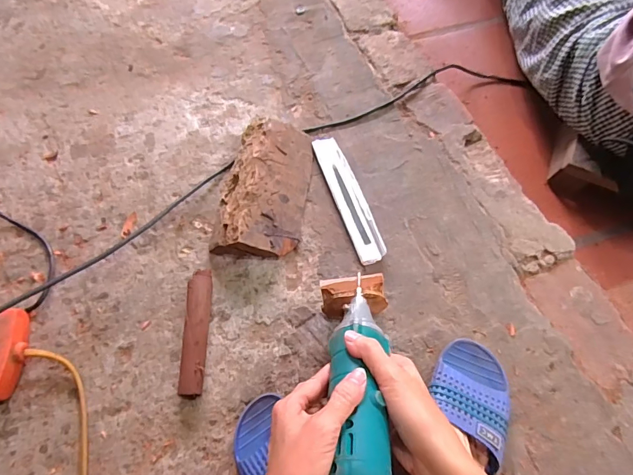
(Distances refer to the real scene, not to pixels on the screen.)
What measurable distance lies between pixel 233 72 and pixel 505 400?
651 millimetres

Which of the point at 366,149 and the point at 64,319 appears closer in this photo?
the point at 64,319

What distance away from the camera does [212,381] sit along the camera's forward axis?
0.49m

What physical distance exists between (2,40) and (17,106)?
6.73 inches

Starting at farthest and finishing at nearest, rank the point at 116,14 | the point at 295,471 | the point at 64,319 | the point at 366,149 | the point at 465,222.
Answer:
the point at 116,14 > the point at 366,149 > the point at 465,222 > the point at 64,319 > the point at 295,471

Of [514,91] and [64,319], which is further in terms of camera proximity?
[514,91]

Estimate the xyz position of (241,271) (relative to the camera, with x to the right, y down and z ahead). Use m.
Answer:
(-0.104, 0.047, 0.561)

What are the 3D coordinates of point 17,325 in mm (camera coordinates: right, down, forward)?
(-358, 106, 472)

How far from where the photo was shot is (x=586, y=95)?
636mm

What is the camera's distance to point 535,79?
0.74 meters

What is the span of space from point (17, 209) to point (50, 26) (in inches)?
16.21

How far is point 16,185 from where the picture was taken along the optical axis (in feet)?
1.97

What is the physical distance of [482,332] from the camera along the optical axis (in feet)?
1.75

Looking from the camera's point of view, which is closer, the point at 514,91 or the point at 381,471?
the point at 381,471

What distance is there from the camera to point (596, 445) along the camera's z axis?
480mm

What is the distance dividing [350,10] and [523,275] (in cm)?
55.1

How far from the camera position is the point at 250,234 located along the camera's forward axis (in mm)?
531

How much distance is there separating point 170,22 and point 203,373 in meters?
0.66

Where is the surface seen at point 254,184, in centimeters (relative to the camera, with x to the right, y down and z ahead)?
(-8.6, -7.3, 56.0)

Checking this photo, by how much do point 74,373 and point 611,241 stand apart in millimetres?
814

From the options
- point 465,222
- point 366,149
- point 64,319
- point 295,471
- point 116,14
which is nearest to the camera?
point 295,471

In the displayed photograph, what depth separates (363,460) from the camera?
30.7cm

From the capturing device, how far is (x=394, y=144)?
2.122 ft
